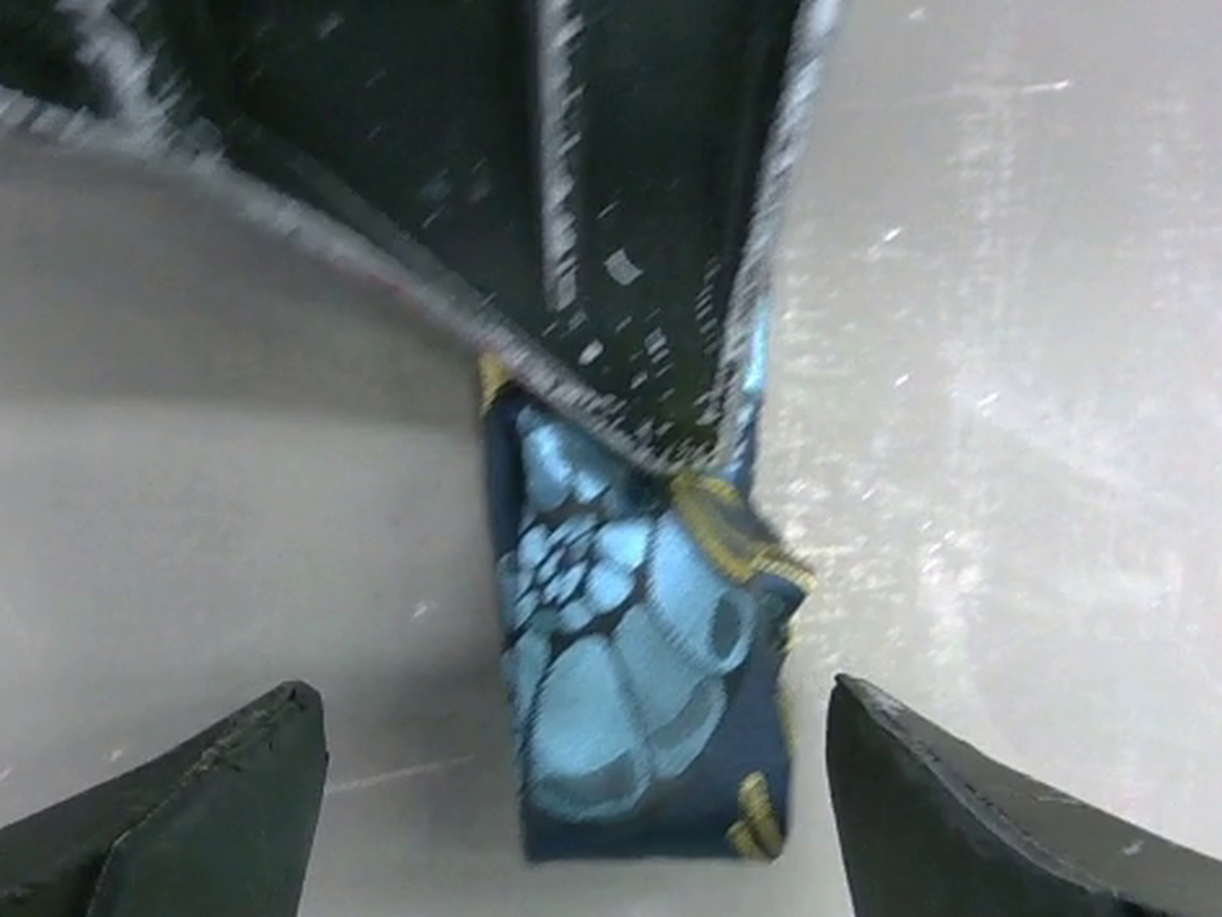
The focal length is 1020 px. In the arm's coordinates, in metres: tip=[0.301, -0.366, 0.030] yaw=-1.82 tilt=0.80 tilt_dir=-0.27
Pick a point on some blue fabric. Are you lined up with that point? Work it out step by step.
Blue fabric: at (651, 594)
Spot straight below the gripper: (571, 706)
Gap right in the picture ≈ 0.010 m
Gap up in the picture ≈ 0.018 m
Picture right, in the arm's axes = (cos(yaw), sin(yaw)) = (cos(-1.82), sin(-1.82)) = (-0.247, -0.969)
Picture up, in the arm's axes = (-sin(yaw), cos(yaw)) = (0.969, -0.247)
Move = gap right * picture right + gap up * picture up = 0.010 * (-0.247, -0.969) + 0.018 * (0.969, -0.247) = (0.015, -0.014) m
Goal = tip + move = (0.301, -0.366) + (0.015, -0.014) = (0.316, -0.380) m
Length of the move = sqrt(0.015^2 + (-0.014)^2) = 0.021 m
Lined up (within 0.02 m)? 0.021 >= 0.02, so no
